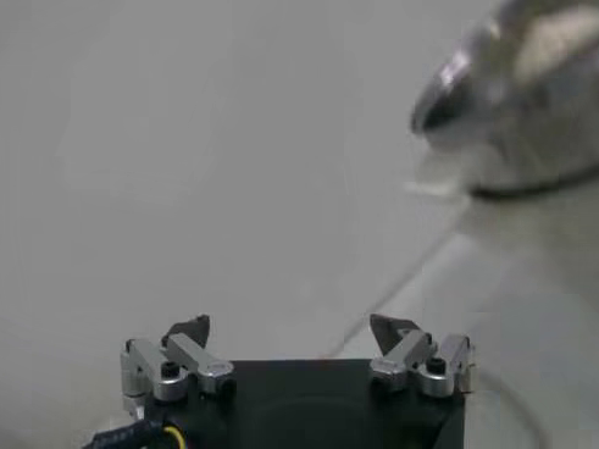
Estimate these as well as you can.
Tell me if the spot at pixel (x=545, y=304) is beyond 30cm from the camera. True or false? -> true
